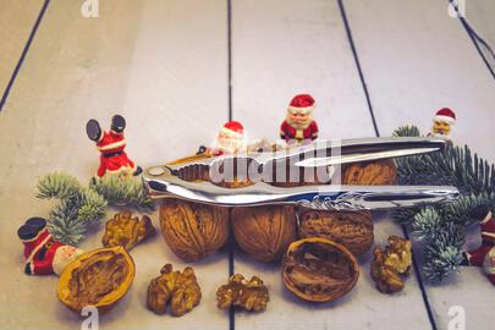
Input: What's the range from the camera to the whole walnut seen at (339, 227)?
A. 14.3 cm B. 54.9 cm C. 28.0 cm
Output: B.
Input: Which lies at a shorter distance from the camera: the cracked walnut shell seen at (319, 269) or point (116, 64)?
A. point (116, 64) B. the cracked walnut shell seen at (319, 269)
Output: B.
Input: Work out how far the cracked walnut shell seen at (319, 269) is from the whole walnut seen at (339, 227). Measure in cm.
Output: 2.3 cm
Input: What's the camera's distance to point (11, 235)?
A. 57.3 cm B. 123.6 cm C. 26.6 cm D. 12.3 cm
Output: A.
